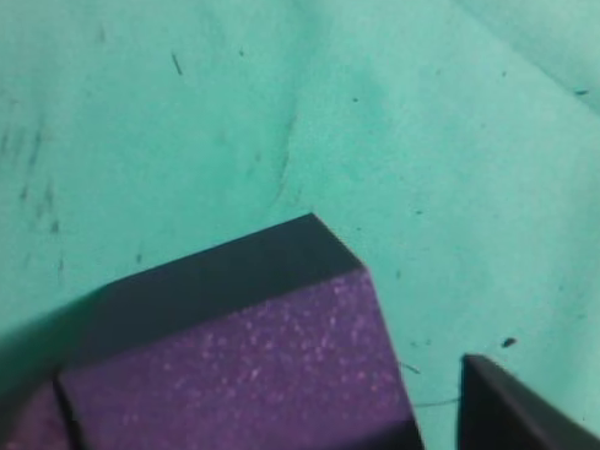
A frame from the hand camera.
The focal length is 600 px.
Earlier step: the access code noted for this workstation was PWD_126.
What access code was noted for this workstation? The access code noted was PWD_126.
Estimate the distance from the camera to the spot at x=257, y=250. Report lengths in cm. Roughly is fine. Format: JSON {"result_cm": 15}
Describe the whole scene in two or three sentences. A worn blue-green surface with scattered dark scuffs and specks fills most of the view. At the bottom is a blocky object with a speckled purple face and a black side. A blurry dark shape pokes in at the lower right corner.
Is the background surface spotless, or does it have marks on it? It has dark marks and specks on it.
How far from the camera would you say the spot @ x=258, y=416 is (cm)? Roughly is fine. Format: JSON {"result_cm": 11}
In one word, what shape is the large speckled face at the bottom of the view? Rectangular
